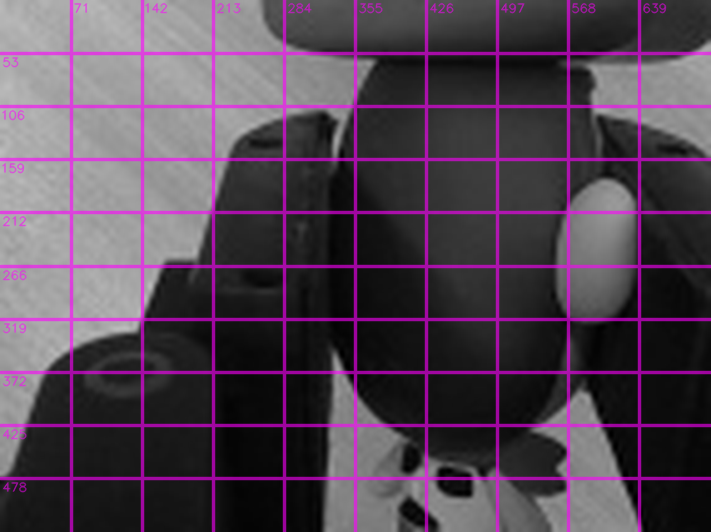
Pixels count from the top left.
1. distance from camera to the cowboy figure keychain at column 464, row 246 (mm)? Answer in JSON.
{"result_mm": 85}
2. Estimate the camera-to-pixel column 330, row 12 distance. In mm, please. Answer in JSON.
{"result_mm": 80}
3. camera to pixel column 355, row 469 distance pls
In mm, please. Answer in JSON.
{"result_mm": 198}
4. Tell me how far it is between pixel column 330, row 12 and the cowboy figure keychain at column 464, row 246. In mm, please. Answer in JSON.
{"result_mm": 21}
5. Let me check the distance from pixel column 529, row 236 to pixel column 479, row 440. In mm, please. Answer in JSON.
{"result_mm": 17}
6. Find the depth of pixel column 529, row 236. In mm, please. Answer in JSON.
{"result_mm": 85}
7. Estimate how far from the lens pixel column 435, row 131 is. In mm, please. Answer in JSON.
{"result_mm": 86}
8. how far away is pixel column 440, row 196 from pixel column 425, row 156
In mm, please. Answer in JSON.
{"result_mm": 3}
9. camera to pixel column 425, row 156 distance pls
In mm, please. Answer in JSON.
{"result_mm": 86}
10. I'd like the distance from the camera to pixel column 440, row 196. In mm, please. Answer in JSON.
{"result_mm": 86}
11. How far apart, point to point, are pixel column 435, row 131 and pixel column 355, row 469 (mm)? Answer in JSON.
{"result_mm": 121}
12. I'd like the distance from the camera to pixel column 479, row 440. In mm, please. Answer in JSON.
{"result_mm": 87}
